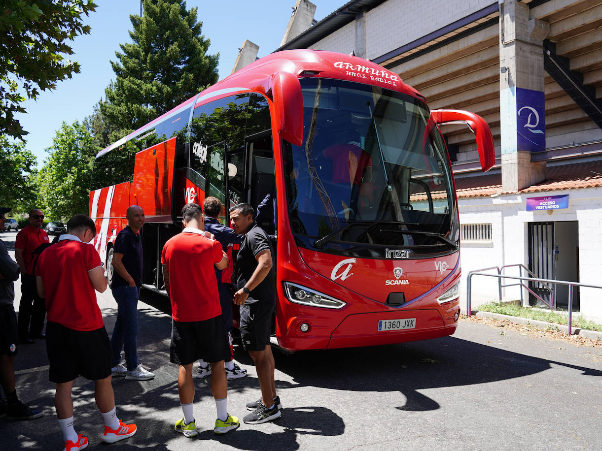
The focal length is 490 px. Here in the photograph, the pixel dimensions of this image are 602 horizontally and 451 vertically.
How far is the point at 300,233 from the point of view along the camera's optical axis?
16.5 ft

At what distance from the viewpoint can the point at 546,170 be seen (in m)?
14.6

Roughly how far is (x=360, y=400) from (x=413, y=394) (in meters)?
0.58

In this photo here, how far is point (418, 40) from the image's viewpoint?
16556 mm

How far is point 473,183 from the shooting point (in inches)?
681

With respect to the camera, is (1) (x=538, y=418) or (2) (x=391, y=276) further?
(2) (x=391, y=276)

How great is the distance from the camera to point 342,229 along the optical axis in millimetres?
5098

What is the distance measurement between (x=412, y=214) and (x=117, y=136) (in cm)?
2871

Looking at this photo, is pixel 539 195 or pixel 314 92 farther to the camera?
pixel 539 195

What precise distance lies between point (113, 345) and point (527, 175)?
12320 mm

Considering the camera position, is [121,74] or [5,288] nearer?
[5,288]

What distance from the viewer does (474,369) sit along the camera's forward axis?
575cm

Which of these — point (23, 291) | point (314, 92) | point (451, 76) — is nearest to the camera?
point (314, 92)

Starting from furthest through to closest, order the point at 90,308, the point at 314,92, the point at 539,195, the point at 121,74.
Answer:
the point at 121,74 > the point at 539,195 > the point at 314,92 > the point at 90,308

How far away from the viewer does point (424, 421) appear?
13.6 feet

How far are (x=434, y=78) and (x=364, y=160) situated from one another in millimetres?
14547

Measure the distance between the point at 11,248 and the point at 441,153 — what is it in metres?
36.4

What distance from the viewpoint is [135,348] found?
5409 mm

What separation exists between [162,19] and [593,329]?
101 ft

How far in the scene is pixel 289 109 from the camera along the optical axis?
4.46 meters

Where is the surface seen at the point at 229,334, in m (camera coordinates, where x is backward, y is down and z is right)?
(-5.53, 1.24, -0.81)

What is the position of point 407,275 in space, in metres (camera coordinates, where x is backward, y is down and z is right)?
(-5.39, 0.56, 1.18)

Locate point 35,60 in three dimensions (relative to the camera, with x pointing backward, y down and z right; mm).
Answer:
(-6998, -2347, -3780)
